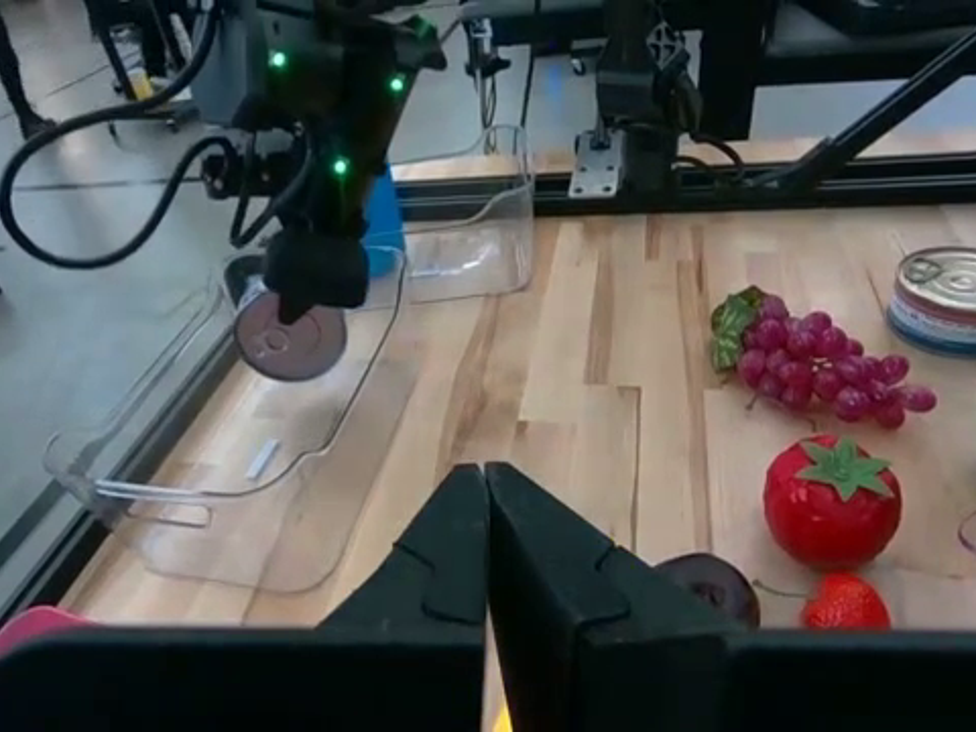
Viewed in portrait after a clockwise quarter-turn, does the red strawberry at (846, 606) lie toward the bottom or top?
bottom

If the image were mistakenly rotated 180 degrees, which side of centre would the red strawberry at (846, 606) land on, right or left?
left

